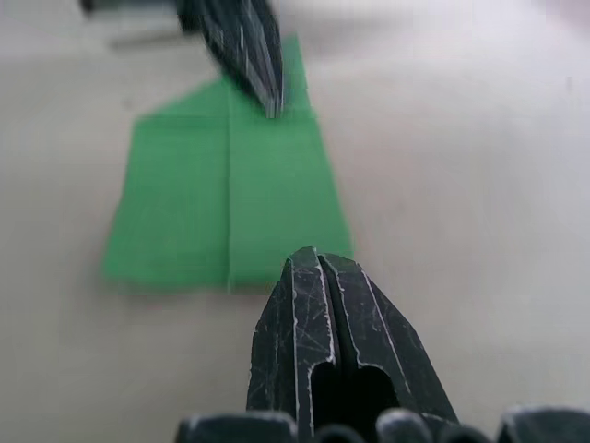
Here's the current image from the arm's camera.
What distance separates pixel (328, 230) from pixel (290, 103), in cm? 7.2 centimetres.
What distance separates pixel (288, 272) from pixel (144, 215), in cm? 7.1 centimetres.
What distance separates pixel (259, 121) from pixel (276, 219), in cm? 5.4 centimetres.
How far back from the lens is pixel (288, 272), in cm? 7.7 centimetres.
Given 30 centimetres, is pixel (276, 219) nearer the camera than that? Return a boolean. True
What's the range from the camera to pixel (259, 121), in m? 0.158 metres.
